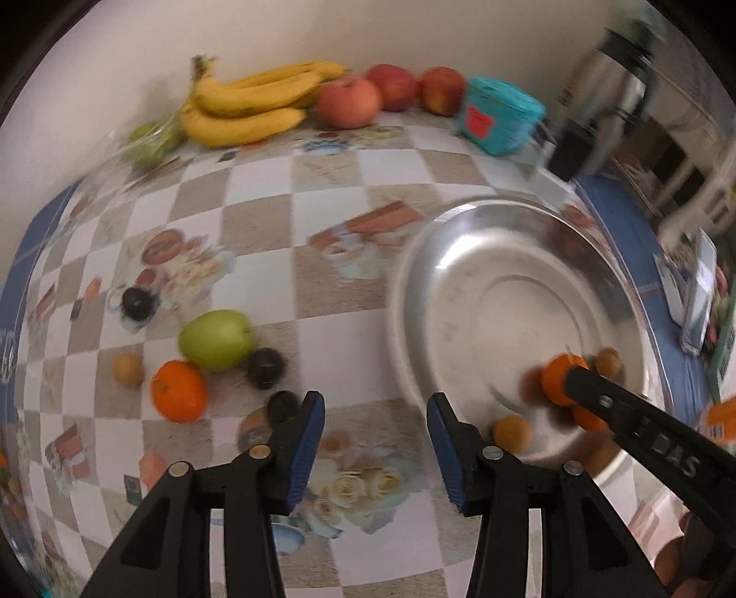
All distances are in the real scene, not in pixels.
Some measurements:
distance from the spot at pixel (546,332) to the spot at pixel (404,470) is roughly 15.1 cm
The scene depth at the spot at pixel (400,281) is 16.6 cm.
The segment joining the spot at pixel (440,86) and the spot at pixel (176,374) has a length of 42.5 cm.
The vector from the spot at pixel (400,281) to the spot at pixel (192,393) has a length of 14.2 cm.
Relative to the camera, the spot at pixel (546,332) sits at a depth of 19.6 cm.
The spot at pixel (440,86) appears at a camera distance of 27.0 cm.
The spot at pixel (404,470) sits 15.5 cm from the camera.
